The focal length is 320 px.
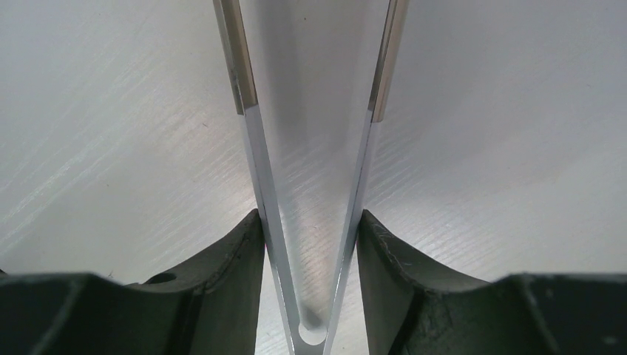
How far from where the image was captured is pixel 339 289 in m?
0.177

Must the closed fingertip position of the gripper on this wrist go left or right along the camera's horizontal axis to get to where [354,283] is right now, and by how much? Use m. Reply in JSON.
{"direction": "right", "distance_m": 0.023}

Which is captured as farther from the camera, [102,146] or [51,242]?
[51,242]

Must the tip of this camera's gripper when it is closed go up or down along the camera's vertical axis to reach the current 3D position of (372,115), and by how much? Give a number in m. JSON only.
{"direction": "up", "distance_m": 0.046}

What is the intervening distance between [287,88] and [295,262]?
91 mm

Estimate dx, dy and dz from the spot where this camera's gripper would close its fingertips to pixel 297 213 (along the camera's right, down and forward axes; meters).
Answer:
(-0.007, 0.000, 0.011)

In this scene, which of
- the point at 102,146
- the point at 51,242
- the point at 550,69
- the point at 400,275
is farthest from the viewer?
the point at 51,242

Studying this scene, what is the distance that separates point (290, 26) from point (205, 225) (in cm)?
10.6

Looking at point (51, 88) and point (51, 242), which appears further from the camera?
point (51, 242)

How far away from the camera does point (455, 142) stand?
14.3 cm

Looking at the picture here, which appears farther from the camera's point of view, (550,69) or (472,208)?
(472,208)

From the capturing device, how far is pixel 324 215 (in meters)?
0.160

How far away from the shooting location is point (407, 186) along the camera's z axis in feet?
0.499

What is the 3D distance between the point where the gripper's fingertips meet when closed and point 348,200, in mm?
21

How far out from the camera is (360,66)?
0.132 meters

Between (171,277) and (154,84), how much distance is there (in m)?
0.099

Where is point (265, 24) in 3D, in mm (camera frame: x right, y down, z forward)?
(-20, -62, 128)

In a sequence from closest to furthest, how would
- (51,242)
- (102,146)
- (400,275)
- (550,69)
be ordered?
(400,275), (550,69), (102,146), (51,242)

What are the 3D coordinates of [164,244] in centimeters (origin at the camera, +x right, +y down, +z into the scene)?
(-8.2, 3.6, 17.2)

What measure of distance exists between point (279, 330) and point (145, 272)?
0.281 feet

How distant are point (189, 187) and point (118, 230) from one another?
0.051m

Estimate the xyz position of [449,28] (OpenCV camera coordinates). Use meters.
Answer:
(0.053, -0.060, 0.125)

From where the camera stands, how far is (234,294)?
8.6cm

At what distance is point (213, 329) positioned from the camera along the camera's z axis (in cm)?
6.9

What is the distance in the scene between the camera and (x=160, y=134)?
0.485ft

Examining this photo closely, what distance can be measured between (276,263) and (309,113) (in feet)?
0.264

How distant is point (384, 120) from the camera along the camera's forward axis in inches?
5.53
